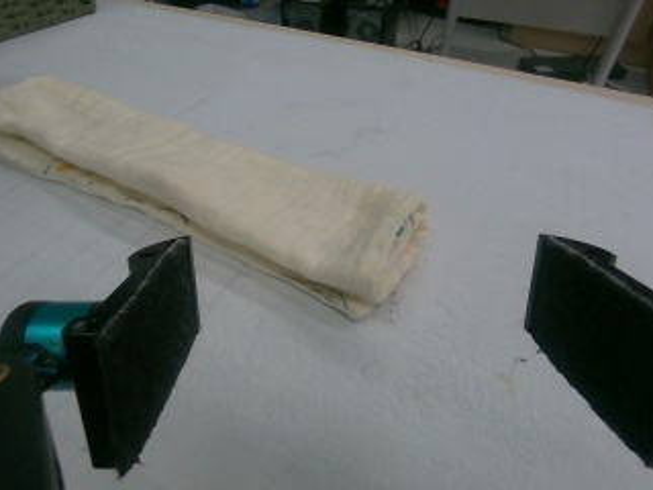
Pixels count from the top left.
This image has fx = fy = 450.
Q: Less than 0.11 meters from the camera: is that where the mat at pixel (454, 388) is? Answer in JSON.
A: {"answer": false}
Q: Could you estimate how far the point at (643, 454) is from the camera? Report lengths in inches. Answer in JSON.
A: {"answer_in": 2.8}
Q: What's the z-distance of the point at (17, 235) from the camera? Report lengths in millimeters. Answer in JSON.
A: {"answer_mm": 226}
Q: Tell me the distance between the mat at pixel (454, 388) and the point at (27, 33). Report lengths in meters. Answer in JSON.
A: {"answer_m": 0.531}
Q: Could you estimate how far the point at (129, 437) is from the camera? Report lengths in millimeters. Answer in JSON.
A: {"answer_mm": 69}
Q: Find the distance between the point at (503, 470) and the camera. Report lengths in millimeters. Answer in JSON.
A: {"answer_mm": 152}
